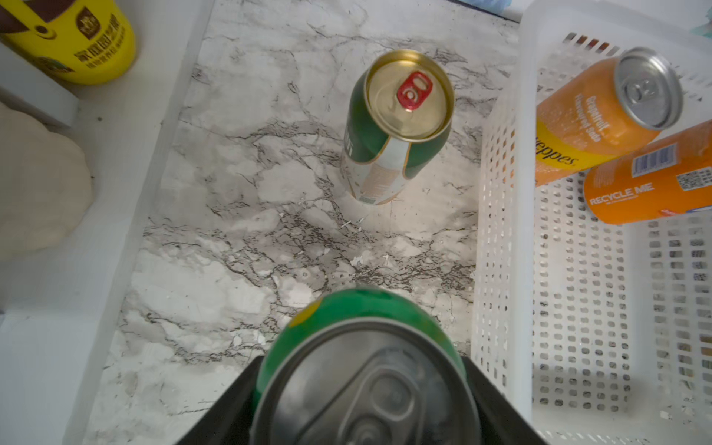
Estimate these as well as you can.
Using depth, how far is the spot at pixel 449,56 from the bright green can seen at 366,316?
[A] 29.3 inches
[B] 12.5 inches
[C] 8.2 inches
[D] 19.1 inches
[B] 12.5 inches
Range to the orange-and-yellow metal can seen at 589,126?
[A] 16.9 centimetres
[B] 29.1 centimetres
[A] 16.9 centimetres
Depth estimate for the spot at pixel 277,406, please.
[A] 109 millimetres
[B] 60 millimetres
[B] 60 millimetres
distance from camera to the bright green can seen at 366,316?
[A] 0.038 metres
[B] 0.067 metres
[B] 0.067 metres
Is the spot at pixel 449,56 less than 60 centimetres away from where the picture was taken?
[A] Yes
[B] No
[A] Yes
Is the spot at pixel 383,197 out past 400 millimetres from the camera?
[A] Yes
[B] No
[B] No
